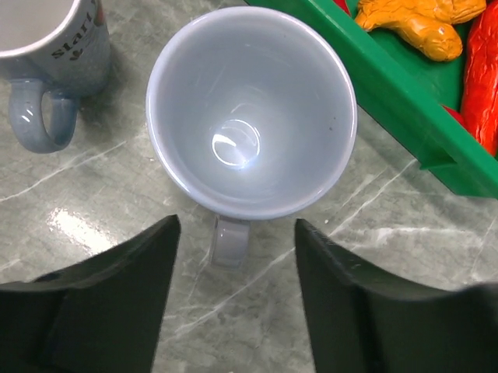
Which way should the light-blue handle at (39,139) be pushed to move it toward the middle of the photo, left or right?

right

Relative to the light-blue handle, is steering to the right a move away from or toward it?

away from

